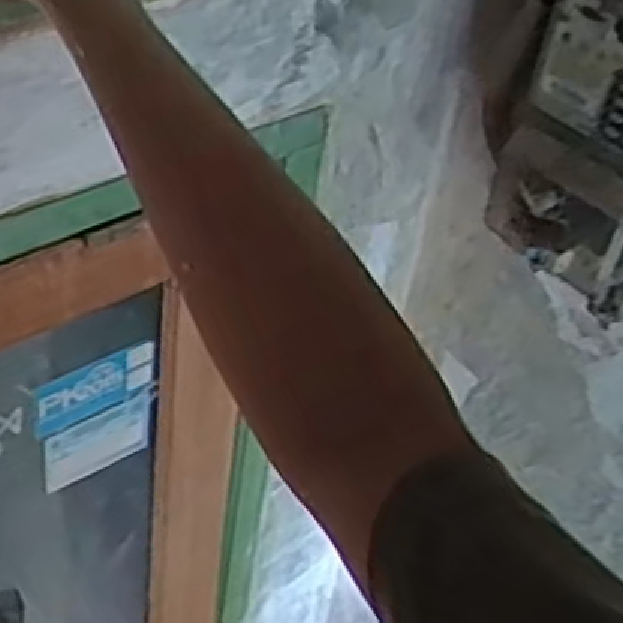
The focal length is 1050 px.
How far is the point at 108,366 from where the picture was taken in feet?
2.46

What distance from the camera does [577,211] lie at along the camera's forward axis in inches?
27.44

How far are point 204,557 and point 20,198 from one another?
51.0cm

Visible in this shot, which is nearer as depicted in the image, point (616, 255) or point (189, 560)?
point (616, 255)

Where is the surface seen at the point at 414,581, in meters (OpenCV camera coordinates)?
(0.032, 0.085, 0.340)

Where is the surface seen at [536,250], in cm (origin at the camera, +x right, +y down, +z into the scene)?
(15.2, -4.1, 72.1)

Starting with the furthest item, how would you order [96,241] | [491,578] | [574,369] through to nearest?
[574,369]
[96,241]
[491,578]

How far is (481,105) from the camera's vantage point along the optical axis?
75.7 centimetres

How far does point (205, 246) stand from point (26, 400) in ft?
1.10

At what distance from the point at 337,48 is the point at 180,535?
0.47 metres

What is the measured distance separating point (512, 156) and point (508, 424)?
11.06 inches

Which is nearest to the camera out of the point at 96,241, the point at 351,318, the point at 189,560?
the point at 351,318

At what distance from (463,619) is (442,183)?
552 mm

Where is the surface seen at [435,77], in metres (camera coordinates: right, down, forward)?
(0.089, -0.169, 0.757)

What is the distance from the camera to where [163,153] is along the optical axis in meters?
0.43

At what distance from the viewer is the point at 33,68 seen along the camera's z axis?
0.53m

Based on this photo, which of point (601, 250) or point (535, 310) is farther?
point (535, 310)

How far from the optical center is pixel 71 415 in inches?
29.49

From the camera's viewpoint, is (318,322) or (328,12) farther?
(328,12)

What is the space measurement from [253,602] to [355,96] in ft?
2.03

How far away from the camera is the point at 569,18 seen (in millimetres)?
649

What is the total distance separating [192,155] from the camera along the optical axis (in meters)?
0.42

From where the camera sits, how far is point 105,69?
43.7 cm
